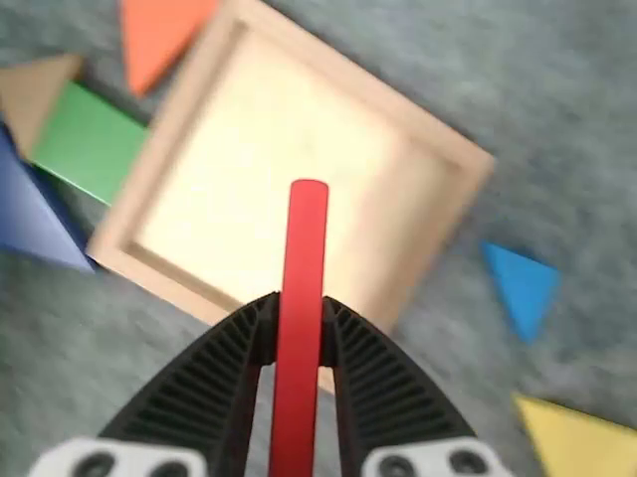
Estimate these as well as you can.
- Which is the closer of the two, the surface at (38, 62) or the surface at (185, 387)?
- The surface at (185, 387)
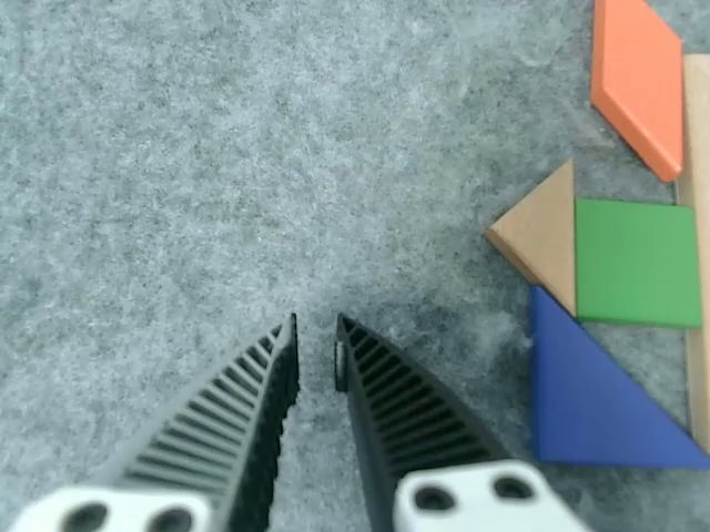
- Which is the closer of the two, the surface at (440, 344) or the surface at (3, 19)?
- The surface at (440, 344)
